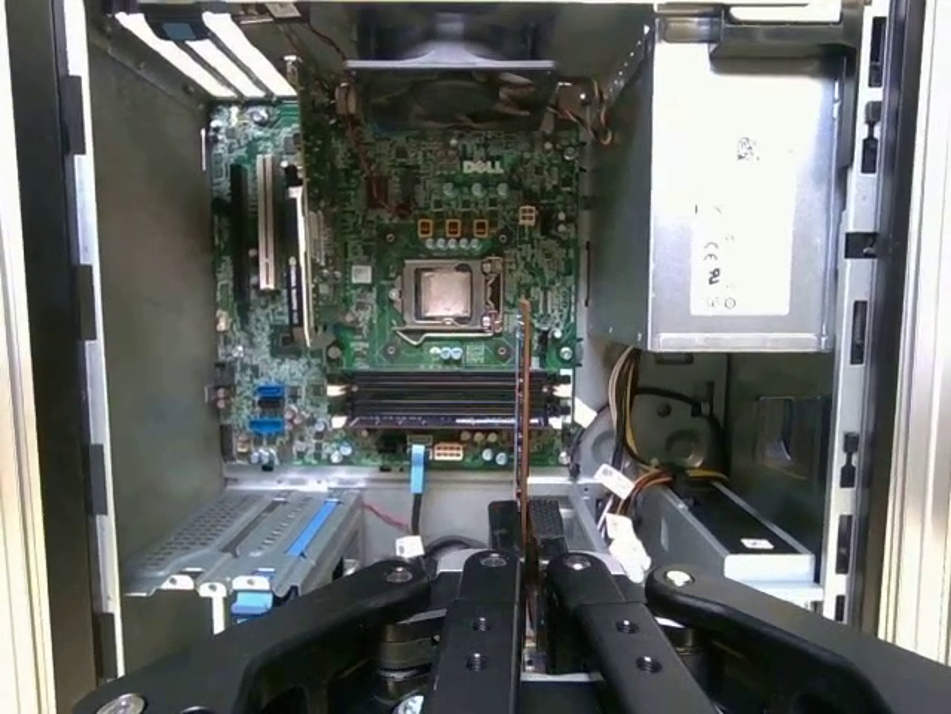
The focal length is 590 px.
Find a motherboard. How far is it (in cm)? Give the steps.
Pixel: (378, 256)
Endpoints: (216, 280), (577, 280)
Apparent size = 577 − 216 = 361 px
Actual size ≈ 24.2 cm
Depth = focal length × actual size ÷ apparent size = 590 × 24.2 ÷ 361 = 39.6 cm
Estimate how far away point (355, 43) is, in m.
0.252
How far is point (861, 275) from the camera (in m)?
0.242
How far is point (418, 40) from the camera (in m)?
0.245
